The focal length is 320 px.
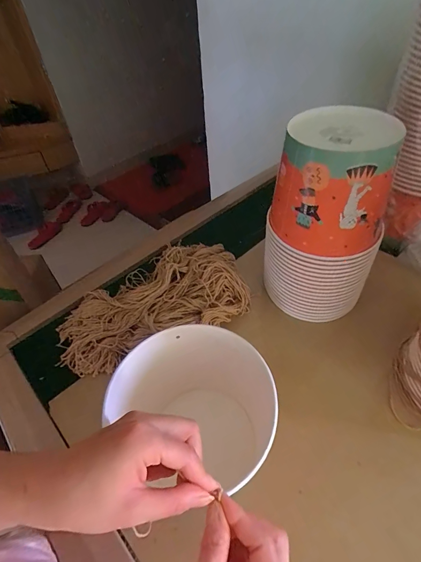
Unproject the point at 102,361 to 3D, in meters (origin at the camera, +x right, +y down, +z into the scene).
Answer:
(-0.160, 0.118, 0.467)

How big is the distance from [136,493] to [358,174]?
0.35 meters

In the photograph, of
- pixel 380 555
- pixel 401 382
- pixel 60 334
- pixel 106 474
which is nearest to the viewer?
pixel 106 474

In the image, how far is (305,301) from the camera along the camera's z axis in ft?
1.59

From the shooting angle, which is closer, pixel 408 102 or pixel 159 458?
pixel 159 458

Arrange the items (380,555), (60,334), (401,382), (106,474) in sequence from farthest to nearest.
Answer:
(60,334) → (401,382) → (380,555) → (106,474)

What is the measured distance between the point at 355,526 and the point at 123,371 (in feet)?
0.94

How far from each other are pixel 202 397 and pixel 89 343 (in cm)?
19.1

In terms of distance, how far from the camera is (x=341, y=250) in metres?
0.40

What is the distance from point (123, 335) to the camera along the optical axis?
1.576 ft

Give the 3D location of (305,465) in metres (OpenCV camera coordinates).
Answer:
(0.111, 0.215, 0.369)

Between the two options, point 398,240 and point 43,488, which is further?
point 398,240

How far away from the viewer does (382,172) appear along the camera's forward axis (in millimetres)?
340

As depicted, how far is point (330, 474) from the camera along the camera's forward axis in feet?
1.18

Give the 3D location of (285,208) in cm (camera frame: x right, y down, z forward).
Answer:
(9.5, -9.2, 40.1)

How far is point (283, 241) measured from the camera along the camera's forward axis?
423 millimetres

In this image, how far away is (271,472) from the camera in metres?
0.36

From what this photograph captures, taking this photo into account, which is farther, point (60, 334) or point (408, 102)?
point (60, 334)

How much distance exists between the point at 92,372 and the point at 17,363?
0.440 feet

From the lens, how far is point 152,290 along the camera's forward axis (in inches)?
19.75

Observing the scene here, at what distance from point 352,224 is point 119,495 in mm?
350

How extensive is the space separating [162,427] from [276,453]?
0.21 metres

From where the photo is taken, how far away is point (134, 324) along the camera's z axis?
1.585 feet
